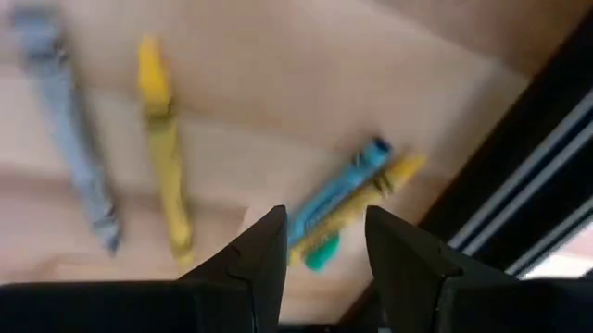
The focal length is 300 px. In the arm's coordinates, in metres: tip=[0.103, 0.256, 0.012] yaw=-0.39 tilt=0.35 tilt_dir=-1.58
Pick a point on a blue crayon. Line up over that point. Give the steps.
Blue crayon: at (372, 158)
Going straight down, the gripper lands at: (321, 180)
Gap right in the image ≈ 0.019 m
Gap up in the image ≈ 0.011 m
Image right, in the arm's axes = (cos(yaw), sin(yaw)) = (cos(-0.39), sin(-0.39)) = (0.925, -0.380)
Image up, in the arm's axes = (-sin(yaw), cos(yaw)) = (0.380, 0.925)
Move = gap right * image right + gap up * image up = 0.019 * (0.925, -0.380) + 0.011 * (0.380, 0.925) = (0.022, 0.003) m
Goal = tip + move = (0.103, 0.256) + (0.022, 0.003) = (0.125, 0.259) m
Distance to move = sqrt(0.022^2 + 0.003^2) = 0.022 m
Lined up before the move (within 0.02 m)? 0.022 >= 0.02, so no
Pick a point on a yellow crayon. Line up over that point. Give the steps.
Yellow crayon: at (159, 117)
Going straight down, the gripper lands at: (321, 180)
Gap right in the image ≈ -0.054 m
Gap up in the image ≈ 0.035 m
Image right, in the arm's axes = (cos(yaw), sin(yaw)) = (cos(-0.39), sin(-0.39)) = (0.925, -0.380)
Image up, in the arm's axes = (-sin(yaw), cos(yaw)) = (0.380, 0.925)
Move = gap right * image right + gap up * image up = -0.054 * (0.925, -0.380) + 0.035 * (0.380, 0.925) = (-0.037, 0.053) m
Goal = tip + move = (0.103, 0.256) + (-0.037, 0.053) = (0.066, 0.309) m
Distance to move = sqrt((-0.037)^2 + 0.053^2) = 0.065 m
Lined up before the move (within 0.02 m)? 0.065 >= 0.02, so no
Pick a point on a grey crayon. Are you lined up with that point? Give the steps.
Grey crayon: at (35, 24)
Going straight down, the gripper lands at: (321, 180)
Gap right in the image ≈ -0.078 m
Gap up in the image ≈ 0.063 m
Image right, in the arm's axes = (cos(yaw), sin(yaw)) = (cos(-0.39), sin(-0.39)) = (0.925, -0.380)
Image up, in the arm's axes = (-sin(yaw), cos(yaw)) = (0.380, 0.925)
Move = gap right * image right + gap up * image up = -0.078 * (0.925, -0.380) + 0.063 * (0.380, 0.925) = (-0.048, 0.088) m
Goal = tip + move = (0.103, 0.256) + (-0.048, 0.088) = (0.055, 0.344) m
Distance to move = sqrt((-0.048)^2 + 0.088^2) = 0.100 m
Lined up (within 0.02 m)? 0.100 >= 0.02, so no
